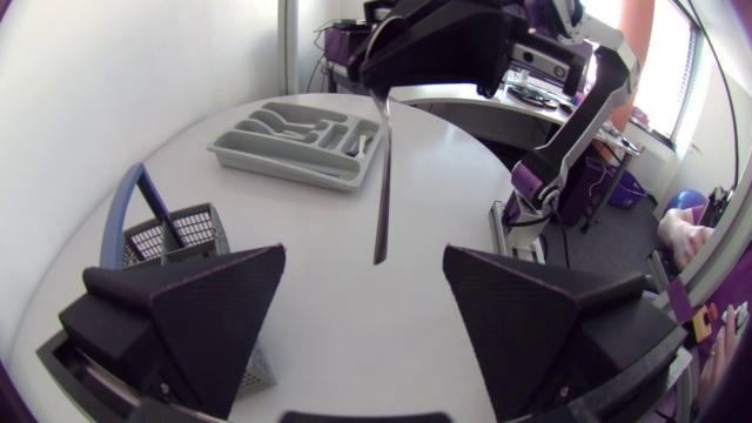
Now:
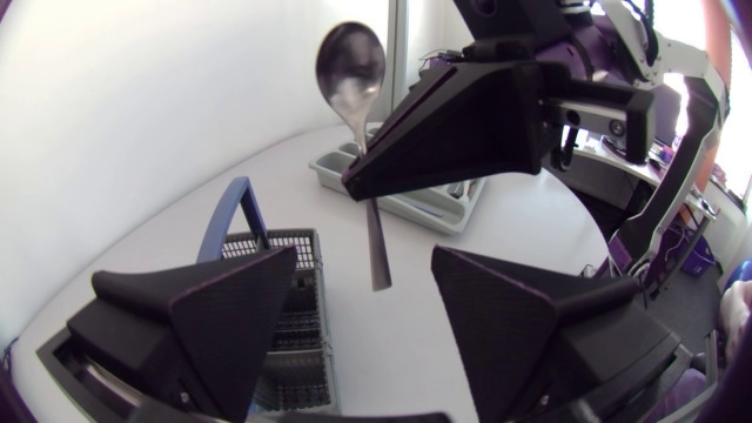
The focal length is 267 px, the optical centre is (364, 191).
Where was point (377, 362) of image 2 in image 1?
[297, 323]
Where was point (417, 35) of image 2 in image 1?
[310, 8]
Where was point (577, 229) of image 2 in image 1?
[481, 171]
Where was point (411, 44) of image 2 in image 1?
[306, 17]
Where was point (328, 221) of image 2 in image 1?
[227, 197]
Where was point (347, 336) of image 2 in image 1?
hidden
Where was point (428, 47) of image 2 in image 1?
[323, 18]
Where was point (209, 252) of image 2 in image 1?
[111, 231]
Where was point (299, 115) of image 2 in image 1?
[195, 102]
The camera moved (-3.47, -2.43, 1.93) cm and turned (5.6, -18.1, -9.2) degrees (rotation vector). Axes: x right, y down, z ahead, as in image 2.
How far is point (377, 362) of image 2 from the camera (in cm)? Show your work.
Match in image 1: (297, 323)
Lens distortion: too large to triangulate
Depth ≈ 29.1 cm
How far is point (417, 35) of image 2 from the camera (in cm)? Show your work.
Match in image 1: (310, 8)
Lens distortion: too large to triangulate
Depth ≈ 145.1 cm
